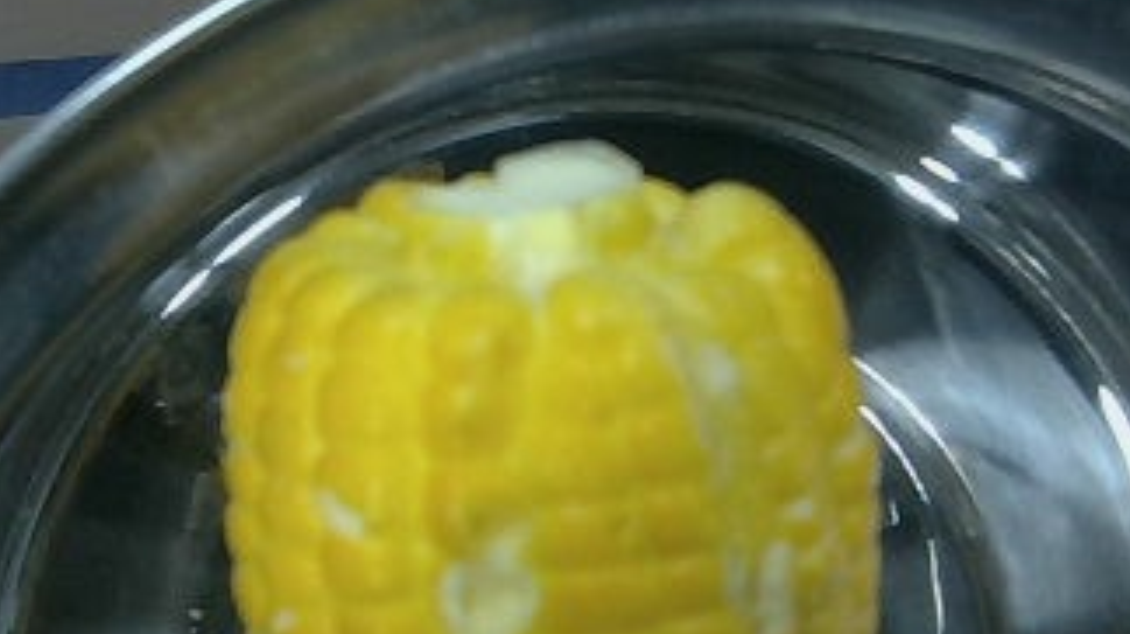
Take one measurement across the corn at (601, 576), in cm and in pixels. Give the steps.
True span ≈ 5.1 cm
Endpoints: (236, 576), (876, 576)
Apparent span = 876 - 236 = 640 px
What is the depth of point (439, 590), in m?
0.118
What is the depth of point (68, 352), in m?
0.178
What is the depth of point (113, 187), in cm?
16.4
